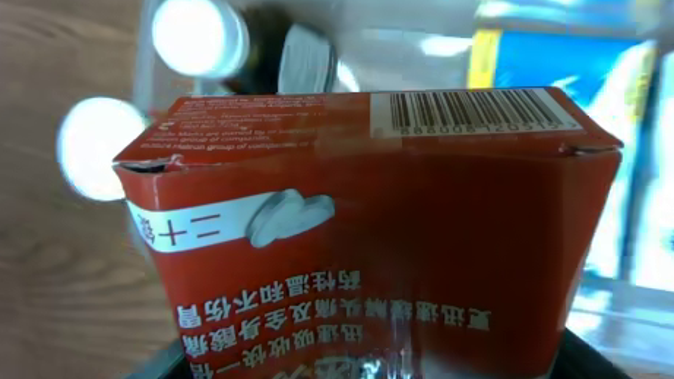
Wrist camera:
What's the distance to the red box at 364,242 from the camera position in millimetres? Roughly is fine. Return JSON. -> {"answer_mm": 64}
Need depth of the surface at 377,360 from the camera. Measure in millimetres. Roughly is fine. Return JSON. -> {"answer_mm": 74}
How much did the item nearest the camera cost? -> I can't tell its price from the photo.
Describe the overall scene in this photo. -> A red box with white Chinese text and a barcode is held close to the camera, upside down. Behind it is a clear container holding items such as white-capped bottles and a blue, white and yellow package. A brown wood-grain surface is visible on the left.
